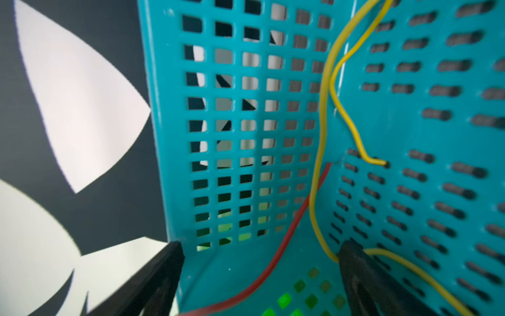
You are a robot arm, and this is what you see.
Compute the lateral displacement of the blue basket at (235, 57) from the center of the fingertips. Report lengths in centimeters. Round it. 1 centimeter to the left, roughly.
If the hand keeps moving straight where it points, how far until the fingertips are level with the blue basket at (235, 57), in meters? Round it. Close to 0.03 meters.
